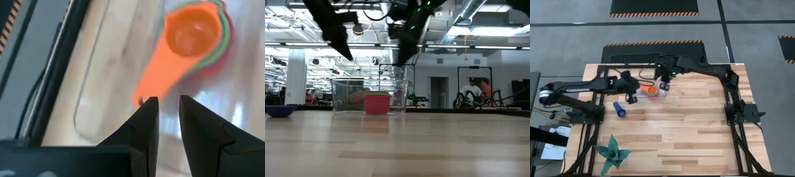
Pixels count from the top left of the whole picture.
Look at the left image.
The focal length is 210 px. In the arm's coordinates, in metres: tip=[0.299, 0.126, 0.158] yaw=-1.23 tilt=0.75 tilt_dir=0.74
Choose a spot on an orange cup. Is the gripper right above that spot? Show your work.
Orange cup: pixel (192, 31)
Where the gripper would land: (204, 124)
Offset right in the image ≈ 0.003 m
Offset up in the image ≈ 0.095 m
Image right, in the arm's axes = (cos(yaw), sin(yaw)) = (cos(-1.23), sin(-1.23)) = (0.334, -0.942)
Image up, in the arm's axes = (-sin(yaw), cos(yaw)) = (0.942, 0.334)
Move = offset right × image right + offset up × image up = 0.003 × (0.334, -0.942) + 0.095 × (0.942, 0.334) = (0.090, 0.029) m
Goal = tip + move = (0.299, 0.126) + (0.090, 0.029) = (0.389, 0.155) m
Length of the move = √(0.090² + 0.029²) = 0.095 m
Lined up (within 0.02 m)? 0.095 ≥ 0.02, so no
